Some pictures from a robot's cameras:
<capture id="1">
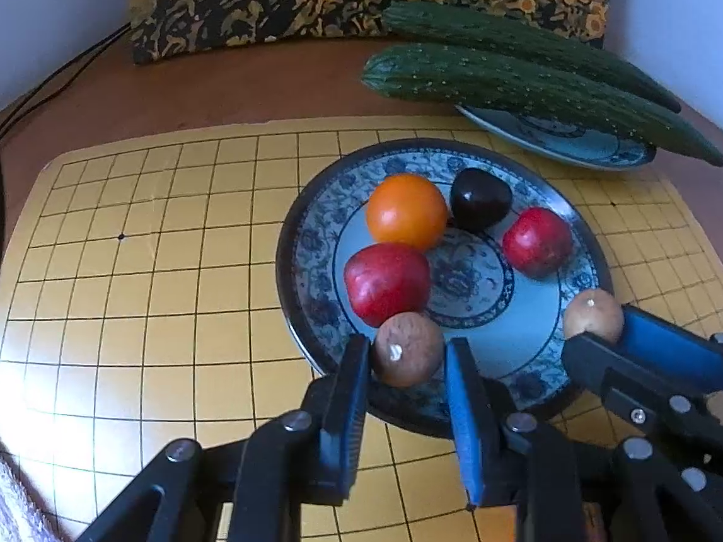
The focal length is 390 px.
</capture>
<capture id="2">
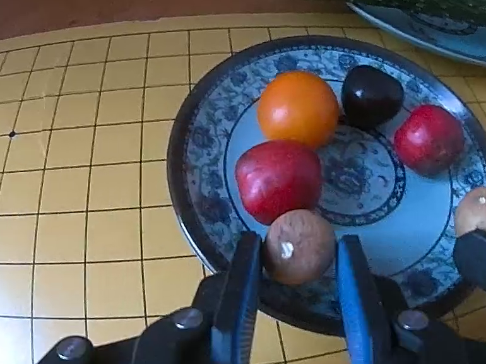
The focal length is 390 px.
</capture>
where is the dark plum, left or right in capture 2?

right

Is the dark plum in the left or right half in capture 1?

right

